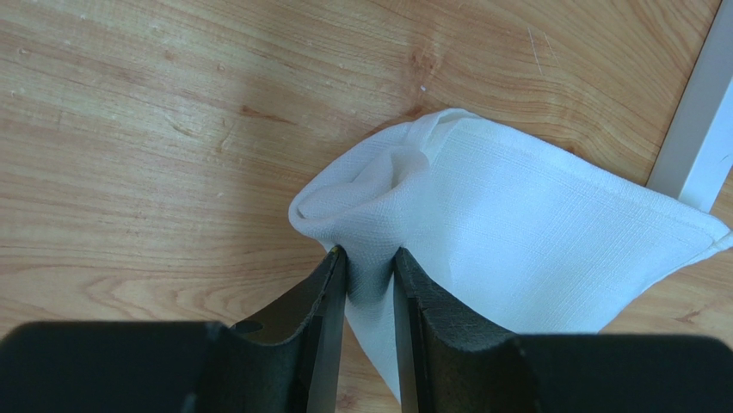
how far is the white napkin at x=535, y=234 off the gripper centerline, left or right? Round it.
Answer:
8 centimeters right
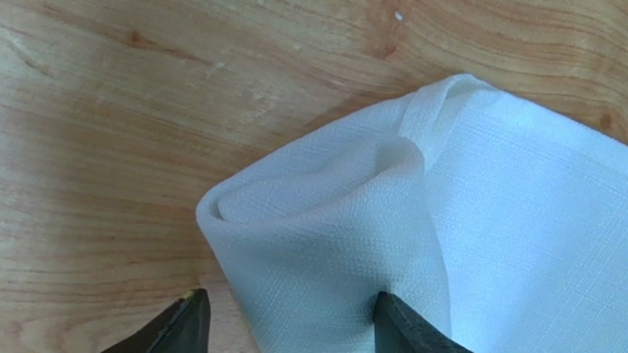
how far is the white napkin at x=588, y=261 off the gripper centerline, left or right? Round it.
Answer:
10 centimeters right
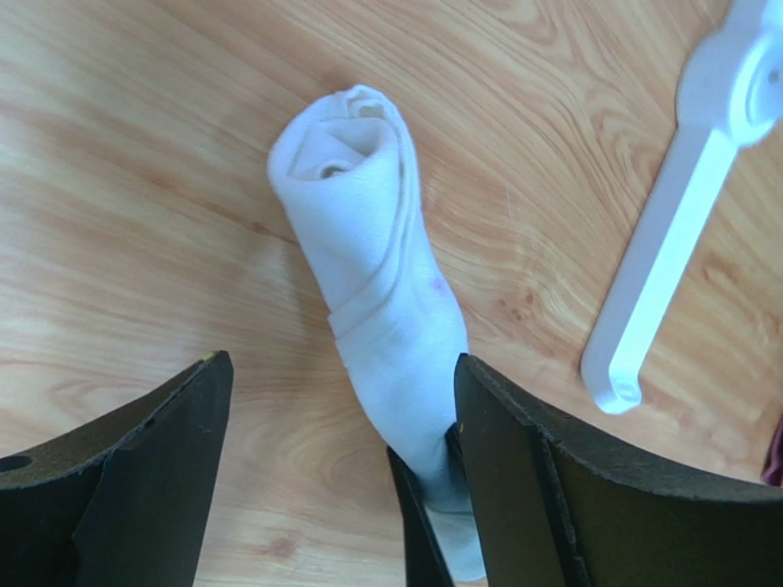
how far is the white stand at x=748, y=86 off the gripper centerline, left or right? Round it.
Answer:
20 centimeters right
